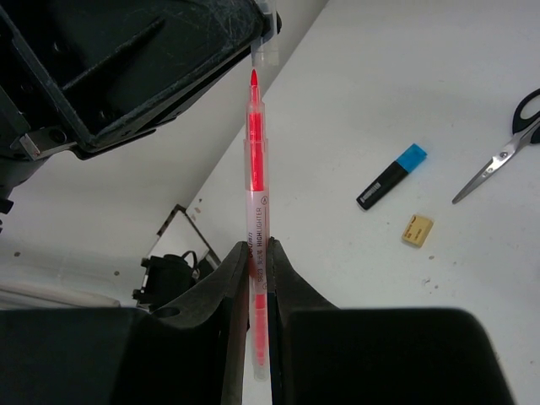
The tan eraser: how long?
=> 4 centimetres.
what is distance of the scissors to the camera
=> 36 centimetres.
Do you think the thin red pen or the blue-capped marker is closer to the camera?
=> The thin red pen.
